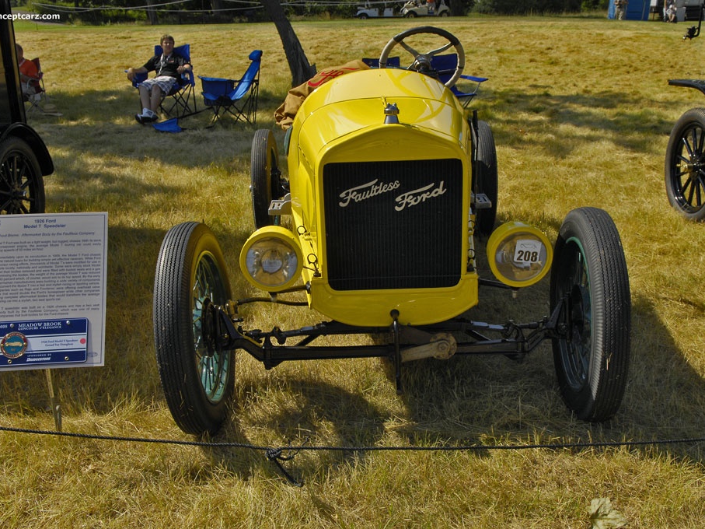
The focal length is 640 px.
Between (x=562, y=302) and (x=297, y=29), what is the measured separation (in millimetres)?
18369

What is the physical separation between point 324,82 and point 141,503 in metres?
2.99

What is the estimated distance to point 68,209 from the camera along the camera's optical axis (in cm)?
628

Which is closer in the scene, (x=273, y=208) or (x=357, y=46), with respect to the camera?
(x=273, y=208)

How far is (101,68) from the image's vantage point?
49.7 ft

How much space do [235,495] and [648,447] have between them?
1837mm

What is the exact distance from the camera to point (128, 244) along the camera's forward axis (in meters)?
5.39

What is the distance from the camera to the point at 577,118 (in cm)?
977

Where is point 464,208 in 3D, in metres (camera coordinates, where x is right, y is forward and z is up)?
(0.51, 2.93, 0.26)

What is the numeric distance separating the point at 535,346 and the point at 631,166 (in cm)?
531

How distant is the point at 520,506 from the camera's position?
2.59 meters

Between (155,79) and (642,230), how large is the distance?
7627mm

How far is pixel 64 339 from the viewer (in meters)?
2.88

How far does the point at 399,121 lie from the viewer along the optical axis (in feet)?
9.48

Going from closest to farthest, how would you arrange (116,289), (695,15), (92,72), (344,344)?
(344,344), (116,289), (92,72), (695,15)

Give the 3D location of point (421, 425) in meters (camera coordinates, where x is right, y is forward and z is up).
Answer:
(0.34, 3.13, -0.79)

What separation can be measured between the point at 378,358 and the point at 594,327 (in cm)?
135

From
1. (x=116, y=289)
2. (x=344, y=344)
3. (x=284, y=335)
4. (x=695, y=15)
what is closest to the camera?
(x=284, y=335)

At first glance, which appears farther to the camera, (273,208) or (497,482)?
(273,208)

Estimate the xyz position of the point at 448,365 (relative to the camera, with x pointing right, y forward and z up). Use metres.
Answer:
(0.54, 3.59, -0.57)

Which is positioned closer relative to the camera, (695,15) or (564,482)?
(564,482)

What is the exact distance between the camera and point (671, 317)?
4108 mm

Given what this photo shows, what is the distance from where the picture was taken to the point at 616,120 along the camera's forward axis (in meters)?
9.63
